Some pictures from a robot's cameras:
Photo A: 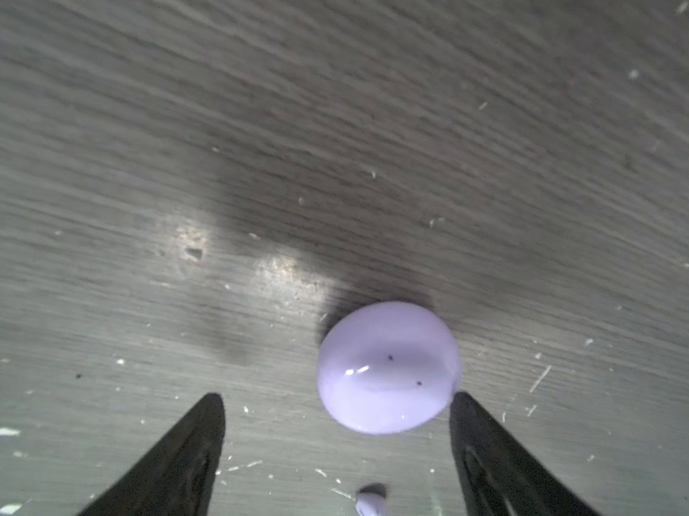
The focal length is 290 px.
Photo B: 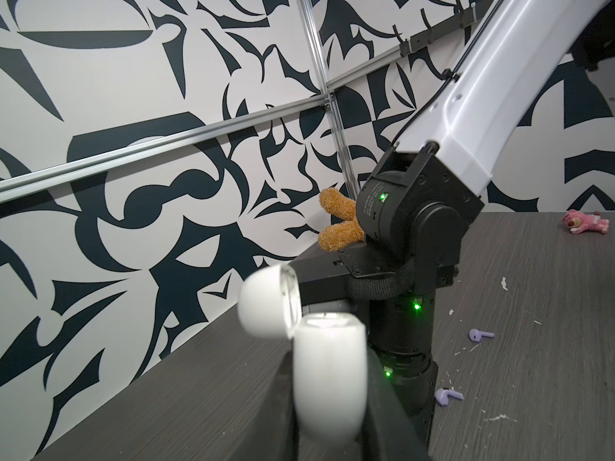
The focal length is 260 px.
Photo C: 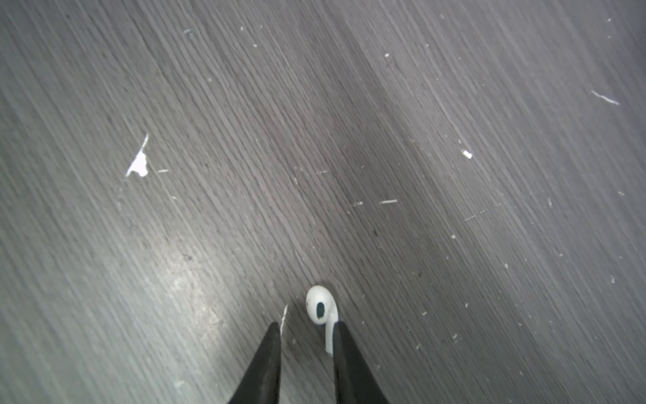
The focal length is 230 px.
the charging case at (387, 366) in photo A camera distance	8.7 centimeters
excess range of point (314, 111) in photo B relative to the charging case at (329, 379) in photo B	84.9 centimeters
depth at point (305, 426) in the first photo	13.2 centimeters
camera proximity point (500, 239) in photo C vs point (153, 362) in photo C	point (153, 362) in photo C
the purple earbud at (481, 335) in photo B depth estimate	36.0 centimeters
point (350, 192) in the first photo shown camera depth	8.1 centimeters
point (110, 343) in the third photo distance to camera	10.1 centimeters
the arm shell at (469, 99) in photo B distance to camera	15.8 centimeters
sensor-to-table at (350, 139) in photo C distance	12.6 centimeters
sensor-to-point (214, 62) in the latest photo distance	11.9 centimeters
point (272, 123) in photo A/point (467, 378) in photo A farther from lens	point (467, 378) in photo A
